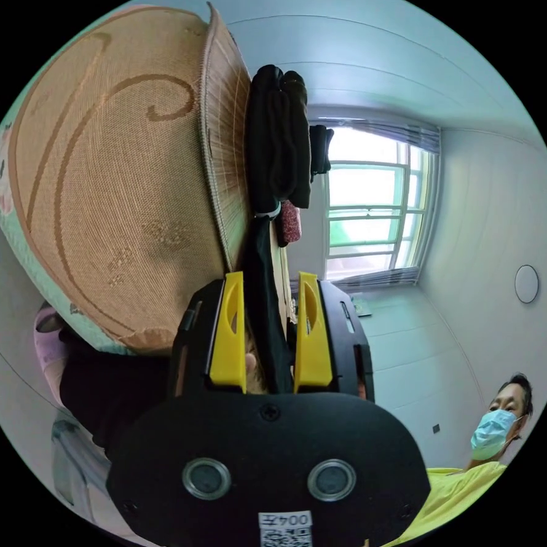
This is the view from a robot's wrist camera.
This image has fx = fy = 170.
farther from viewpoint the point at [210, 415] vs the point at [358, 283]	point at [358, 283]
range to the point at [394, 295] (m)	3.22
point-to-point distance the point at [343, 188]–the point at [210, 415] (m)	3.30
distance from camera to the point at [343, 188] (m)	2.69
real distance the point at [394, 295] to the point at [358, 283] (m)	0.89
